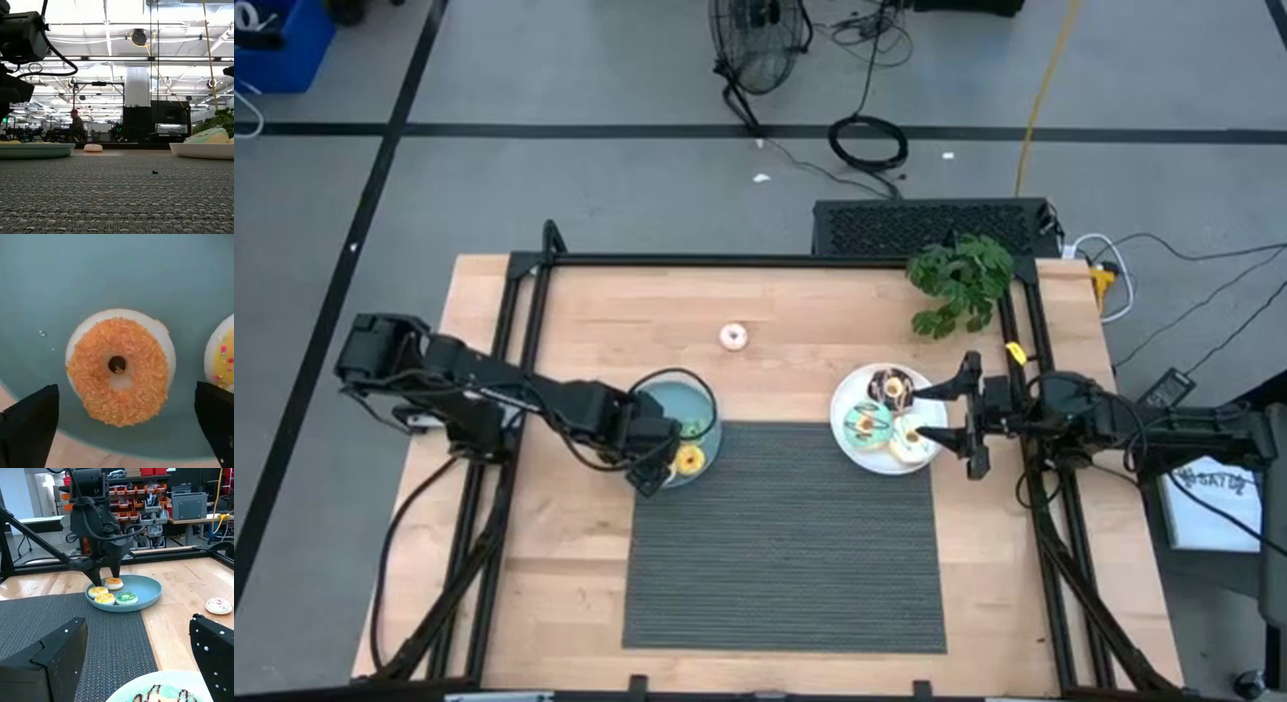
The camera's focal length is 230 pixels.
Compute the lateral displacement of the teal plate at (52, 263) from the center of the fingertips.
left: 0.037 meters
Compute the lateral displacement of the orange-crumbed donut at (118, 366) from the center of the fingertips.
left: 0.003 meters
Moving forward 0.01 meters along where it's aimed, does the hand stay short of the teal plate at (52, 263)?
yep
how much further does the gripper need to advance to be level with the orange-crumbed donut at (118, 366)
approximately 0.010 meters
